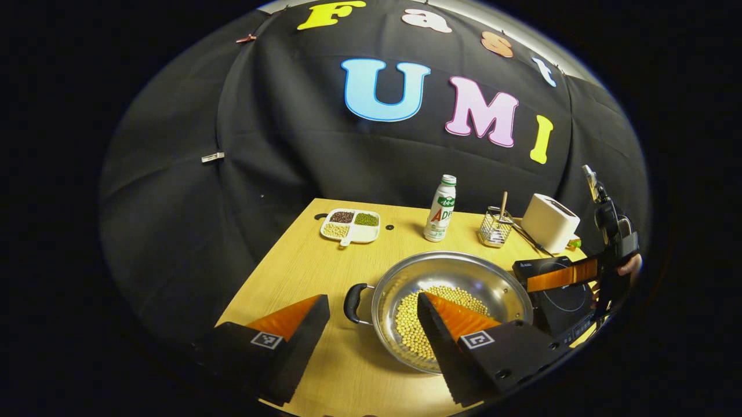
the divided snack dish located at <338, 229> broader than 0.077m Answer: yes
